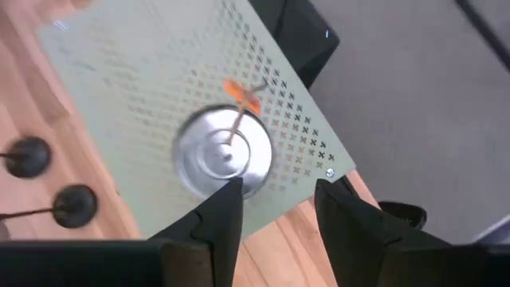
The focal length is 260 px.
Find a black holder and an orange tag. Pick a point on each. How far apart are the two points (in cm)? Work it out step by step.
Black holder: pixel (27, 156), depth ≈ 39.9 cm
Orange tag: pixel (233, 88), depth ≈ 28.7 cm
Gap across the image ≈ 34.0 cm
Depth gap = 39.9 - 28.7 = 11.2 cm
Straight-line distance = √(gap across the image² + depth gap²) = √(34.0² + 11.2²) = 35.8 cm
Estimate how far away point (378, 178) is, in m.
1.17
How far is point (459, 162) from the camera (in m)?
1.20
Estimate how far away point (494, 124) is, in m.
1.23
